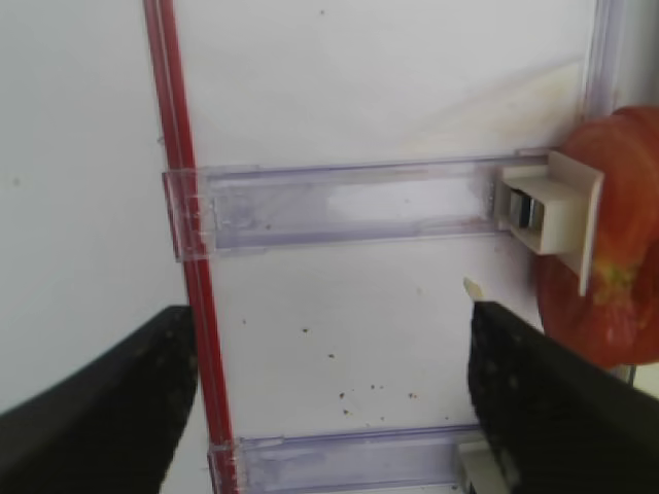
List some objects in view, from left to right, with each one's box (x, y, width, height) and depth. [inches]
- red plastic strip: [144, 0, 93, 493], 7.4 in
- red fruit: [536, 107, 123, 260], 6.7 in

